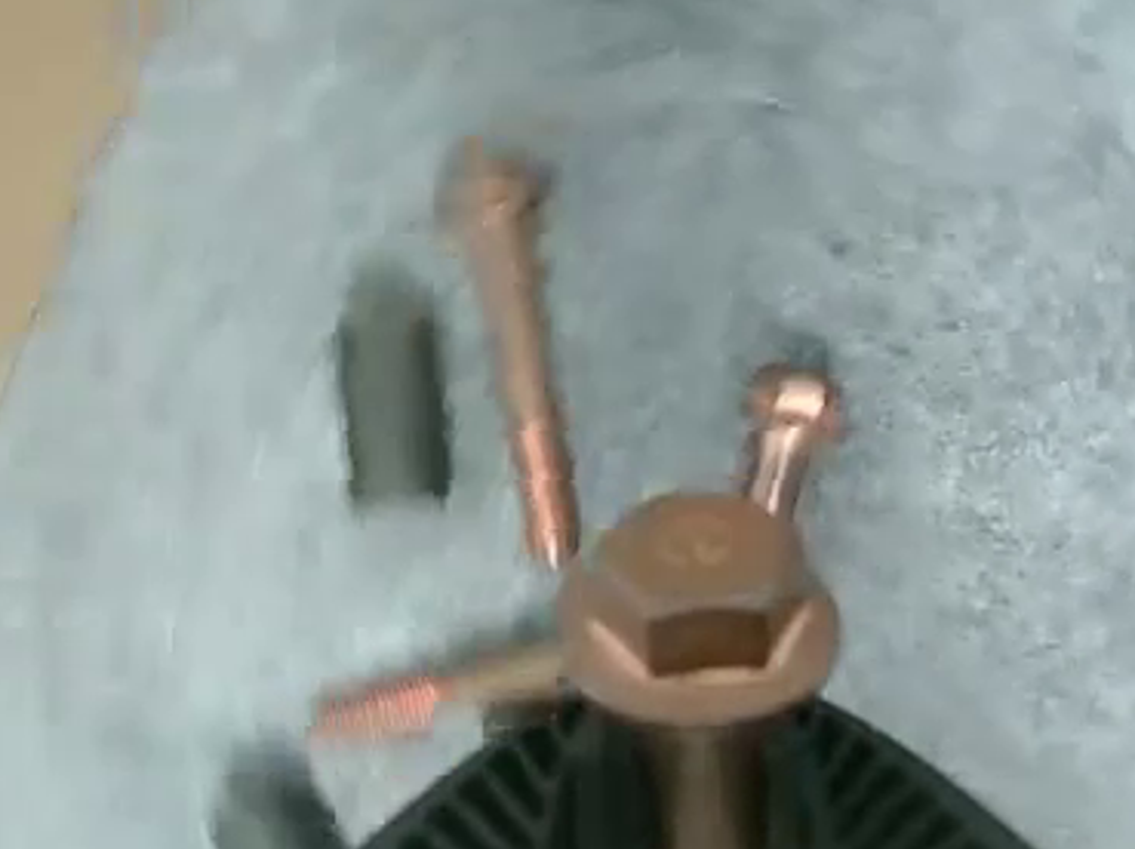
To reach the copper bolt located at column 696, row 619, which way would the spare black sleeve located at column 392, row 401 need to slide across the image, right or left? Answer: Right
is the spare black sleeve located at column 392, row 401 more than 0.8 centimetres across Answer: Yes
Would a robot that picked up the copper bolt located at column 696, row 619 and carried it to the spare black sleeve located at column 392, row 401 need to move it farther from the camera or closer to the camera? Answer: Farther
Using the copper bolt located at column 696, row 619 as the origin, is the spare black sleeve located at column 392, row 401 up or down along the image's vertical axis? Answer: Up
